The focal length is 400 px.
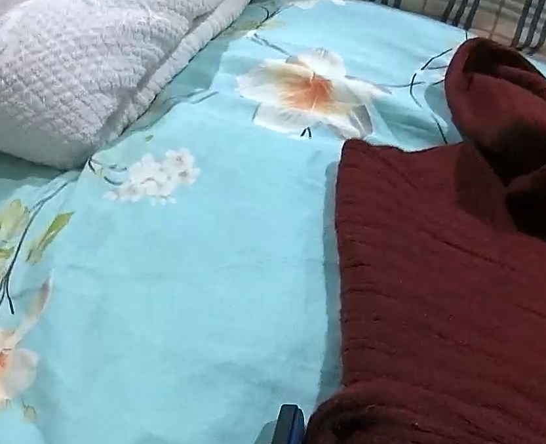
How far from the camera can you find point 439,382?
0.114 m

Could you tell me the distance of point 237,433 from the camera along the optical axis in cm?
10.8

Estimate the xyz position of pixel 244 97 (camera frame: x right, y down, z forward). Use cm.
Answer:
(-2.0, -8.3, 26.1)

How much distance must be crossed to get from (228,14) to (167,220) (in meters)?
0.250

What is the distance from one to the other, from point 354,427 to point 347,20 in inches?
13.85

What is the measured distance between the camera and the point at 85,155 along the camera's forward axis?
206mm

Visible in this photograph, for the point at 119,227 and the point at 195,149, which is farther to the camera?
the point at 195,149

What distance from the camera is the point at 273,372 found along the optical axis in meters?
0.126

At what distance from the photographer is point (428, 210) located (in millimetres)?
182

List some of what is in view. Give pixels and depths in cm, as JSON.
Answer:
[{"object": "light blue floral bedsheet", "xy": [116, 300], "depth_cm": 13.6}, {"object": "folded white towel", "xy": [50, 51], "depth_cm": 18.8}, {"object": "dark red knitted sweater", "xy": [542, 333], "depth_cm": 13.6}]

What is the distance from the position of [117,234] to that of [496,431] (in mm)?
158

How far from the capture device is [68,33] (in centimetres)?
19.5

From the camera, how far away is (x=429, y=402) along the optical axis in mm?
100

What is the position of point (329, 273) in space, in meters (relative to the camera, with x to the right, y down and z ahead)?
(0.023, 0.021, 0.161)

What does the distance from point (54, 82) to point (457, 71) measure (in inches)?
10.29

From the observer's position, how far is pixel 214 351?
0.422 ft

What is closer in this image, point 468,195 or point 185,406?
point 185,406

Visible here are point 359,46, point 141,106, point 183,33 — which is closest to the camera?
point 141,106
